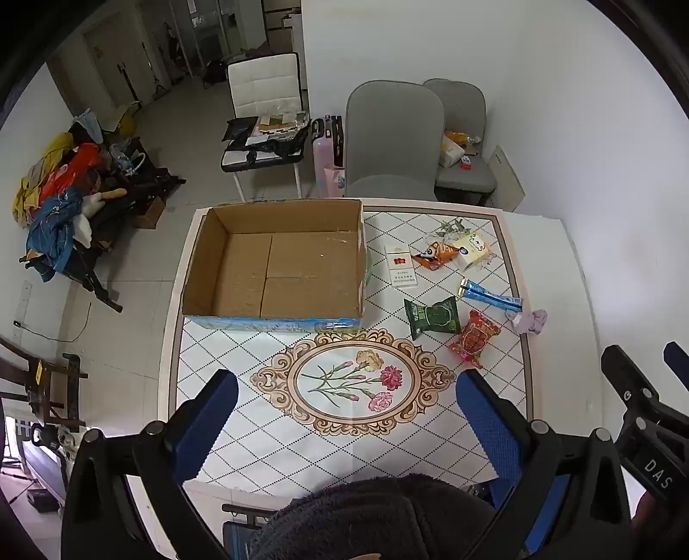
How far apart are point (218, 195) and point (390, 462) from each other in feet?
5.96

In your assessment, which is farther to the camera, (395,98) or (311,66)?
(311,66)

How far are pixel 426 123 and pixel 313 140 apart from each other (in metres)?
0.56

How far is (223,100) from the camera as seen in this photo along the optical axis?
2.20 metres

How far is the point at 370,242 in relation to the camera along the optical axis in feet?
1.98

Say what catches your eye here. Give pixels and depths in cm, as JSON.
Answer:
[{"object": "table", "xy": [241, 440], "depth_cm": 43.9}, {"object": "cardboard box", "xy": [276, 261], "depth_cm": 57.5}]

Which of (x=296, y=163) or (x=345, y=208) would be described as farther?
(x=296, y=163)

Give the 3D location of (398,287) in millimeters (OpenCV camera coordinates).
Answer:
(112, -14, 562)

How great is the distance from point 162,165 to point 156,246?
99.3 centimetres

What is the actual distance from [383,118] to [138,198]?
169.2 centimetres

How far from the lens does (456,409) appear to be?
0.47m

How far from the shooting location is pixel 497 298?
537 millimetres

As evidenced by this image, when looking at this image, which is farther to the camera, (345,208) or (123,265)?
(123,265)

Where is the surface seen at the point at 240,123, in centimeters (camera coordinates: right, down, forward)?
(-59.7, -96.1, 118.7)

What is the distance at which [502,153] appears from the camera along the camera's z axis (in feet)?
3.32

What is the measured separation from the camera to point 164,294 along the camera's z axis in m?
1.32

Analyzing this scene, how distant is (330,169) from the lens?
3.778 ft

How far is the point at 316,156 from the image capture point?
1.15 metres
